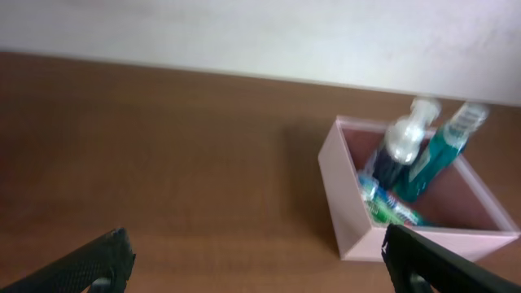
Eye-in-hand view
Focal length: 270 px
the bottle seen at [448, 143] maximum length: 7.1 inches
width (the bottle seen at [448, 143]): 1.6 inches
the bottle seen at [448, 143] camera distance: 14.3 inches
